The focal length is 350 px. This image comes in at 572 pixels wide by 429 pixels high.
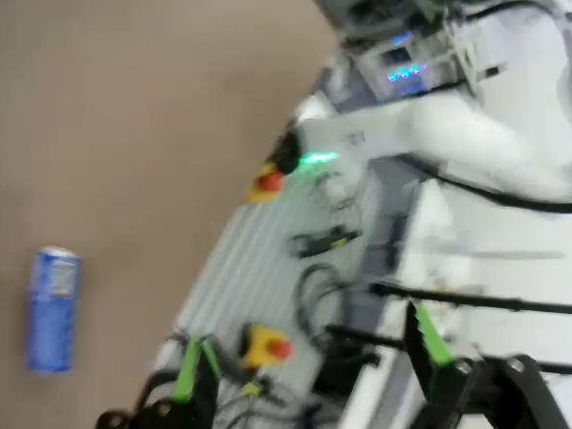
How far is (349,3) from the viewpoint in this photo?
2.12 m

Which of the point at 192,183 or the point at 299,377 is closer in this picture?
the point at 192,183

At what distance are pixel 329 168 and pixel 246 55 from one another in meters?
0.35

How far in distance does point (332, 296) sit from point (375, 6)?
2.10m

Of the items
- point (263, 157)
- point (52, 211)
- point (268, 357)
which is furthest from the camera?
point (268, 357)

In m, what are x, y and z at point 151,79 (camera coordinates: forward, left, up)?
(0.436, 0.185, 0.187)

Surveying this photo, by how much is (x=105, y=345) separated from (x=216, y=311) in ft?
1.01

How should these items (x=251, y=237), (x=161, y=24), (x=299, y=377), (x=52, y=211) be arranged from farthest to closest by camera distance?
(x=299, y=377) > (x=251, y=237) > (x=161, y=24) > (x=52, y=211)

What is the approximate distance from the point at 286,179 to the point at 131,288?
1.560ft

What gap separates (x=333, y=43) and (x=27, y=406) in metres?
0.89

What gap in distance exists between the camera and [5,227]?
298mm

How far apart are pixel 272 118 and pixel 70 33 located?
0.37m

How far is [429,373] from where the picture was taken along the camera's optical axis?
9.5cm

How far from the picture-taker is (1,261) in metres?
0.29

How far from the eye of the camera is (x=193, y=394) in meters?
0.10

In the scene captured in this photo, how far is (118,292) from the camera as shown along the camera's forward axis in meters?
0.40

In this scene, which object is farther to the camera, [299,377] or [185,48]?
[299,377]

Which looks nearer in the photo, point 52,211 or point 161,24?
point 52,211

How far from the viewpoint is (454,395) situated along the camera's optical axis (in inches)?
3.00

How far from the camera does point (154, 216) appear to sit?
17.24 inches

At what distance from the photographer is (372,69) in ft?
8.47

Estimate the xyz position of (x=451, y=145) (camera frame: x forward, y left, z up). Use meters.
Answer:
(0.548, -0.284, 0.120)

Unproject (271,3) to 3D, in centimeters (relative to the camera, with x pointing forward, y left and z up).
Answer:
(61.2, 2.8, 42.2)
